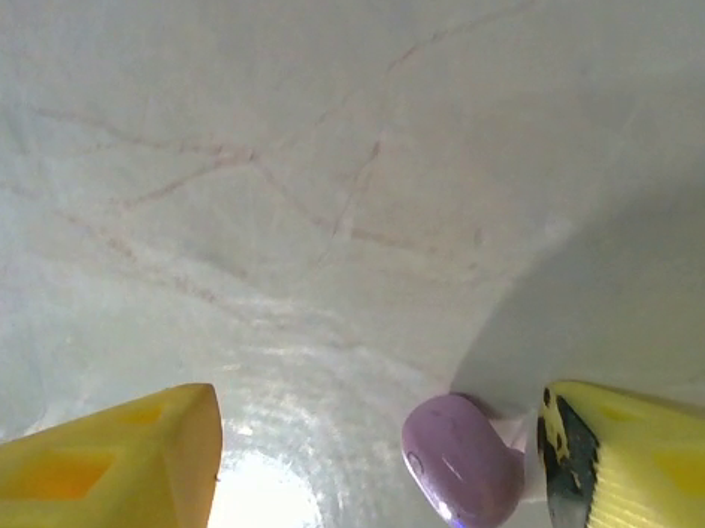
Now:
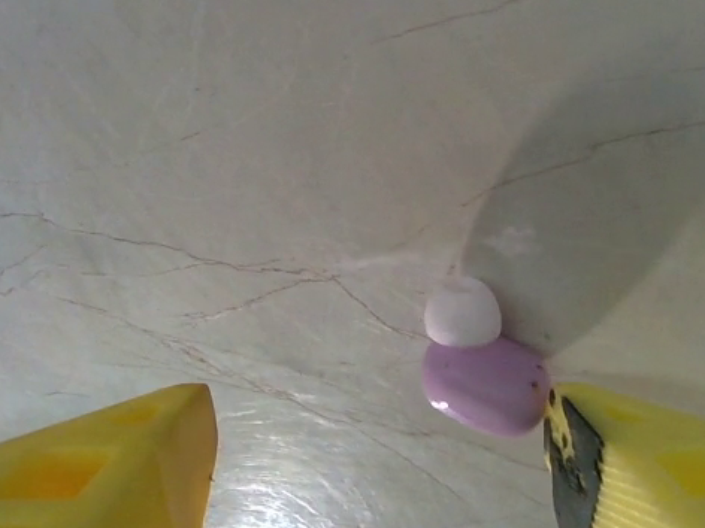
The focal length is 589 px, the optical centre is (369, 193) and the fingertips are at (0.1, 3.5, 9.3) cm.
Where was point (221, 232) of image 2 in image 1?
[139, 103]
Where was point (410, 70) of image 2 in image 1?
out of view
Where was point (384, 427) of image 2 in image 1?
[308, 336]
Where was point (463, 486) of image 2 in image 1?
[389, 409]
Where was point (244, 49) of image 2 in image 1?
out of view
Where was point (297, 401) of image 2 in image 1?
[222, 304]
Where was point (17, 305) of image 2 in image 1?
out of view
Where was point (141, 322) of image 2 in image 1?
[68, 210]
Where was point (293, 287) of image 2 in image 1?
[213, 169]
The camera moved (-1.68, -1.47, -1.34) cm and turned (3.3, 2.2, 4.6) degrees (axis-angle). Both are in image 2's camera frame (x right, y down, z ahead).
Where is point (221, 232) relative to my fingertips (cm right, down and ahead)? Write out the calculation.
Same point in image 1: (139, 103)
Lens distortion: small
Without the rotation = (139, 103) rotated by (-3.3, -2.2, -4.6) degrees = (109, 156)
Disparity in x = 109 − 221 = -112 px
Pixels from centre = 109 − 369 = -260 px
Depth = (focal length × move right − pixels from centre × move ahead) ÷ disparity = (589 × (-1.68) − (-260) × (-1.34)) ÷ (-112) = (-989.52 − 348.4) ÷ (-112) = -1337.92 ÷ (-112) = 11.9 cm
Right of the camera = (x − centre x) × depth ÷ focal length = (221 − 369) × 11.9 ÷ 589 = -3.0 cm
Down from the camera = (y − centre y) × depth ÷ focal length = (232 − 193) × 11.9 ÷ 589 = 0.8 cm
Offset = (right, down, depth) − fingertips = (-3.0, 0.8, 11.9) − (0.1, 3.5, 9.3) = (-3.1, -2.7, 2.6) cm
Would the fingertips close on that exact spot? no
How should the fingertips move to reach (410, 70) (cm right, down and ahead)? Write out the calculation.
Same point in image 1: out of view, so can't triangulate
Depth ≈ 8.9 cm
Right of the camera = (x − centre x) × depth ÷ focal length = (410 − 369) × 8.9 ÷ 589 = 0.6 cm
Down from the camera = (y − centre y) × depth ÷ focal length = (70 − 193) × 8.9 ÷ 589 = -1.9 cm
Offset = (right, down, depth) − fingertips = (0.6, -1.9, 8.9) − (0.1, 3.5, 9.3) = (0.5, -5.4, -0.4) cm
Would the fingertips close on that exact spot? no
